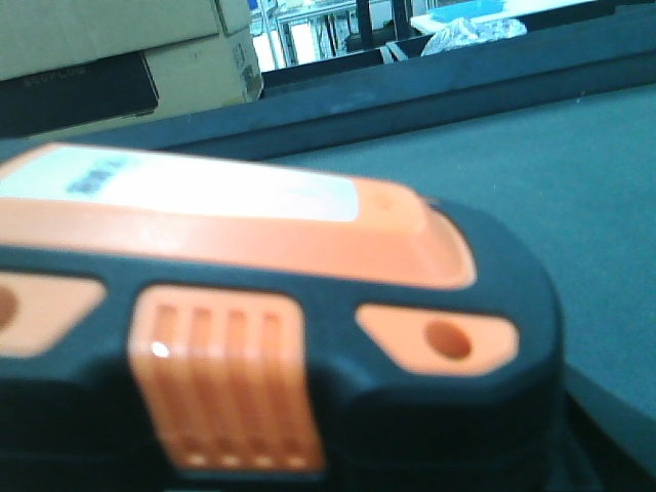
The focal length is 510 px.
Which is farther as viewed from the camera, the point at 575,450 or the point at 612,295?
the point at 612,295

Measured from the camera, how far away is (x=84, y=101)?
2.262 feet

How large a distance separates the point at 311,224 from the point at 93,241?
29 mm

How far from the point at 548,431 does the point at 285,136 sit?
0.64 m

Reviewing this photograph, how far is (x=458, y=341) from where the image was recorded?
62mm

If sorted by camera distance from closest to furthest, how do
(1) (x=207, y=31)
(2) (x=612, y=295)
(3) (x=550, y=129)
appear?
(2) (x=612, y=295), (3) (x=550, y=129), (1) (x=207, y=31)

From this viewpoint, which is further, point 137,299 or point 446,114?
point 446,114

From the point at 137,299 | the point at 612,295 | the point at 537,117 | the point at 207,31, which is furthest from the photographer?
the point at 207,31

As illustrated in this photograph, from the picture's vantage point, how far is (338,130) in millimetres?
674

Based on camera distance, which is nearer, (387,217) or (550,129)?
(387,217)

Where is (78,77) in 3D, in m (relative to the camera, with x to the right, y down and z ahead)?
(-0.328, -0.201, 0.674)

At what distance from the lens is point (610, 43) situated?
60.6cm

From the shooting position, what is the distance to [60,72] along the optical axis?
0.67m

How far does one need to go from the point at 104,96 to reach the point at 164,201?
696 millimetres

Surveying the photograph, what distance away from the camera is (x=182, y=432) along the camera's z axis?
6.3 centimetres

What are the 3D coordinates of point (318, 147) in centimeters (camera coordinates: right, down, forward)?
(-1.3, -11.2, 68.3)

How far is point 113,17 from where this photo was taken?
0.64 m

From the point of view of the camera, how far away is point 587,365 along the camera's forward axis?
0.27m

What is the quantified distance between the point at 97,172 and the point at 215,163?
0.02 m

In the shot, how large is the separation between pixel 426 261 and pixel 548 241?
336mm

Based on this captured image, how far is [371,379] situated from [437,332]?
0.45 inches

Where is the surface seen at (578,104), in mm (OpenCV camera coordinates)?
(304, -153, 620)

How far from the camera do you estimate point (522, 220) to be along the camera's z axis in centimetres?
40.4
